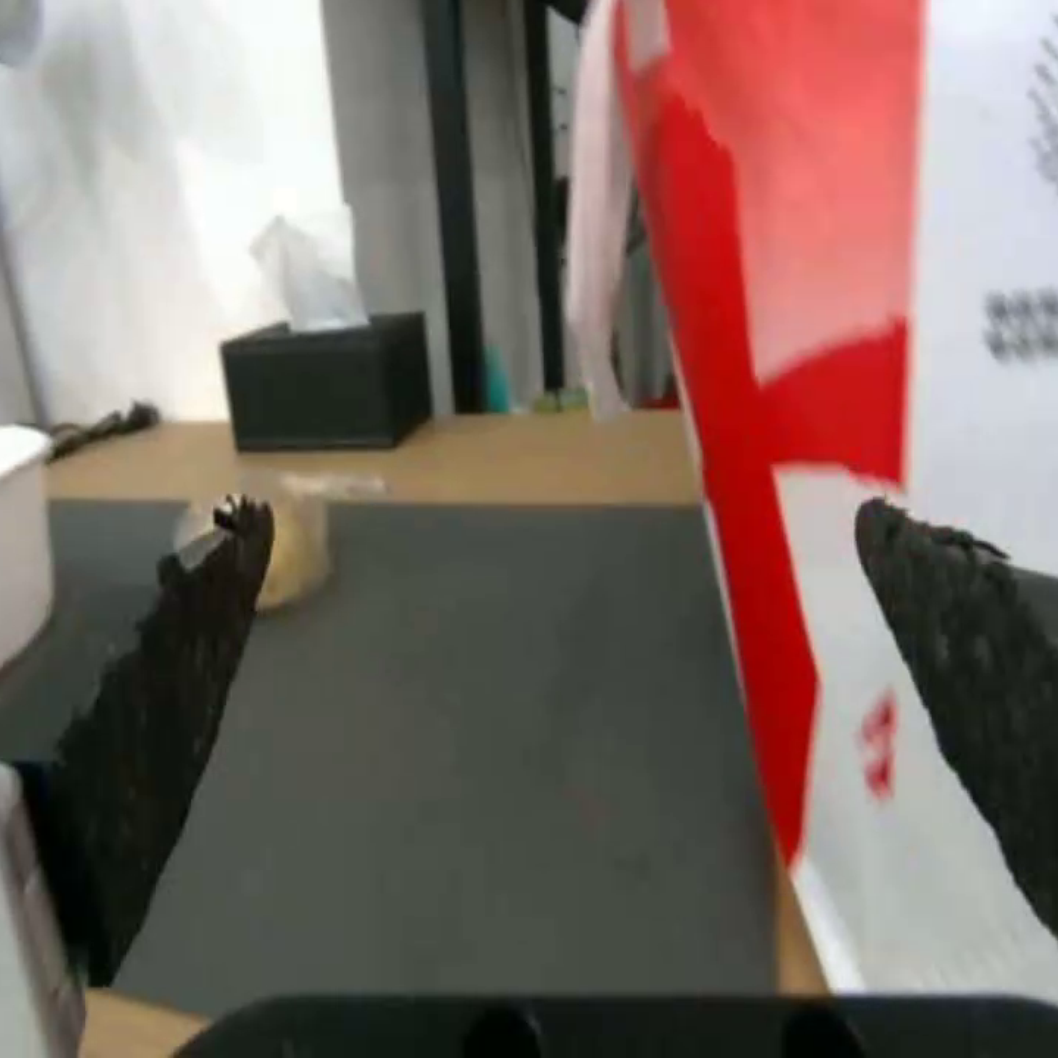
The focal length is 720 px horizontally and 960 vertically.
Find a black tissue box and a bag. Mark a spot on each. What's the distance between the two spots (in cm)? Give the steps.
Black tissue box: pixel (348, 387), depth: about 77.1 cm
Bag: pixel (932, 210), depth: about 18.0 cm
Gap in the image plane: about 28.8 cm
Depth gap = 77.1 - 18.0 = 59.1 cm
Distance = sqrt(gap in the image plane^2 + depth gap^2) = sqrt(28.8^2 + 59.1^2) = 65.7 cm
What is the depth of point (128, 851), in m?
0.086
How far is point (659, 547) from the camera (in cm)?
51.8
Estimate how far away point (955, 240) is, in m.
0.178
